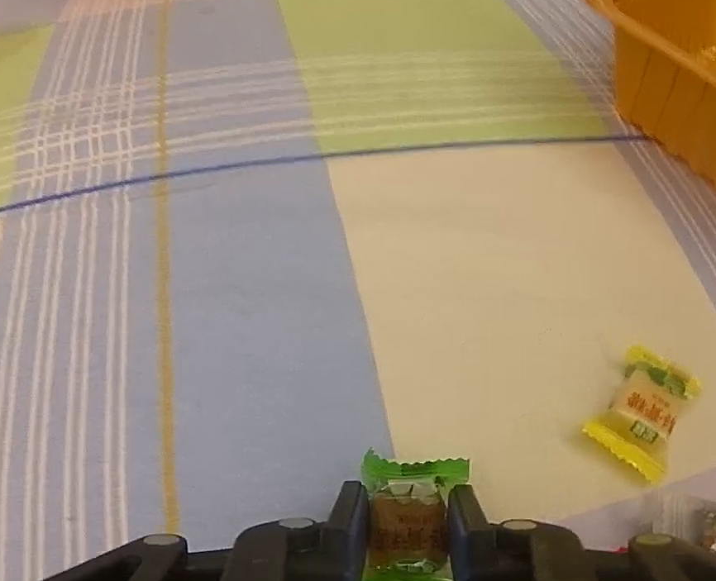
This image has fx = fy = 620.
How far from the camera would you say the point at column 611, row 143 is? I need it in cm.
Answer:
28.9
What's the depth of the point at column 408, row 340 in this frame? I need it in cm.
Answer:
21.3
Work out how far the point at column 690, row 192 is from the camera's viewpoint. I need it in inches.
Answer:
10.7
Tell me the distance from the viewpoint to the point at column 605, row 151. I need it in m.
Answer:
0.284
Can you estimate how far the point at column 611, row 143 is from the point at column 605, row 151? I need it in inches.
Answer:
0.4
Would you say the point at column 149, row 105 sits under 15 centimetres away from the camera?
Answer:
No
